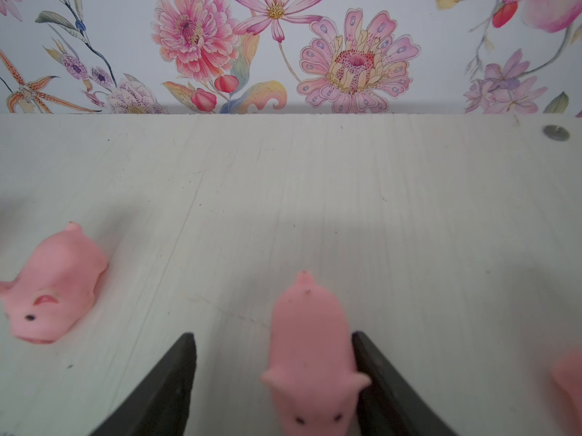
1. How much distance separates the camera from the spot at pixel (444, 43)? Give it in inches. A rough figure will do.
~12 inches
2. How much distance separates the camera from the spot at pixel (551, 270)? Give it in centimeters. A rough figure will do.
~12 centimeters
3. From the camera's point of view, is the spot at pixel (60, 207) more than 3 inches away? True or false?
true
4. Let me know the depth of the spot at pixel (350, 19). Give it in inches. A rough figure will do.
~11 inches
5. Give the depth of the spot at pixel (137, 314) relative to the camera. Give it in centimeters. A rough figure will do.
~11 centimeters
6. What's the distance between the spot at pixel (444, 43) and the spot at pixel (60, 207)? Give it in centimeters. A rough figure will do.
~41 centimeters
